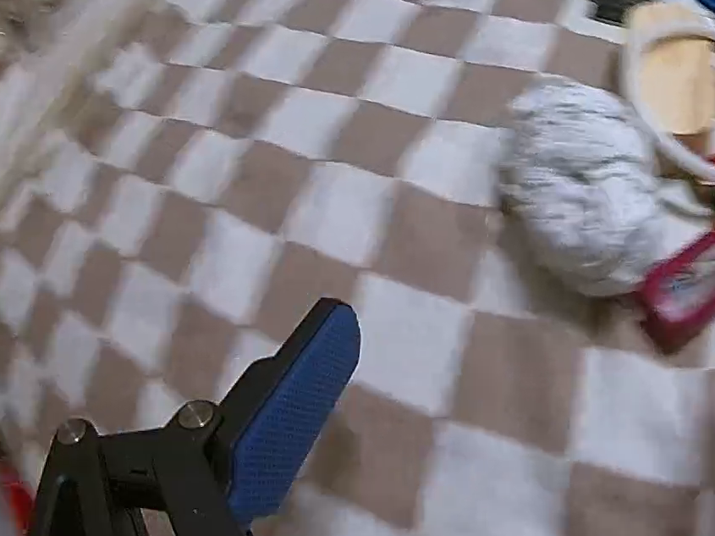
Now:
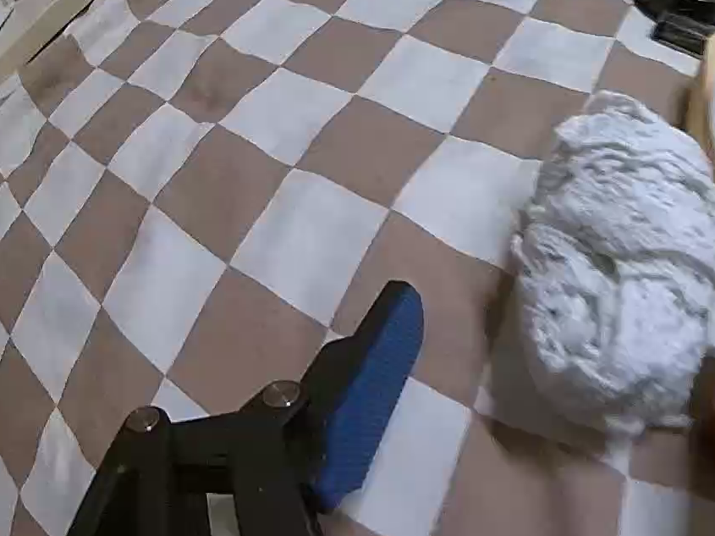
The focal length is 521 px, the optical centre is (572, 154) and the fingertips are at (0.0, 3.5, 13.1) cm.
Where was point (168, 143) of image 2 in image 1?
[213, 159]
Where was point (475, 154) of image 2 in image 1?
[457, 130]
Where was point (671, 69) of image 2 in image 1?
[605, 41]
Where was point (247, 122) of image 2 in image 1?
[276, 132]
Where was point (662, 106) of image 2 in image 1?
[595, 73]
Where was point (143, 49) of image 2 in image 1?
[172, 88]
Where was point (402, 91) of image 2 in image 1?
[393, 90]
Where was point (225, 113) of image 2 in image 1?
[257, 129]
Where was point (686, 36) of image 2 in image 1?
[618, 12]
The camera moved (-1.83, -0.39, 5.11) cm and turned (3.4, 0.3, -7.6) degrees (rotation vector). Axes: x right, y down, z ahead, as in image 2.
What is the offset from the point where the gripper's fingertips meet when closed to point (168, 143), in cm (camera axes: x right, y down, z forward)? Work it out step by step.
Match in image 1: (213, 159)
Lens distortion: too large to triangulate
Depth ≈ 14.6 cm
Right of the camera ≈ -14.5 cm
Down from the camera ≈ -0.4 cm
From the fingertips = (right, down, depth) - fingertips = (-14.5, -0.4, 14.6) - (0.0, 3.5, 13.1) = (-14.5, -3.9, 1.5) cm
Between the fingers? no
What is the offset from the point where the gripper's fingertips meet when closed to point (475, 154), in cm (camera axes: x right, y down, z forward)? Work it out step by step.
Match in image 1: (457, 130)
Lens distortion: too large to triangulate
Depth ≈ 16.1 cm
Right of the camera = (x - centre x) · depth / focal length = (475 - 572) · 16.1 / 521 = -3.0 cm
Down from the camera = (y - centre y) · depth / focal length = (154 - 154) · 16.1 / 521 = 0.0 cm
From the fingertips = (right, down, depth) - fingertips = (-3.0, 0.0, 16.1) - (0.0, 3.5, 13.1) = (-3.0, -3.5, 3.0) cm
Between the fingers? no
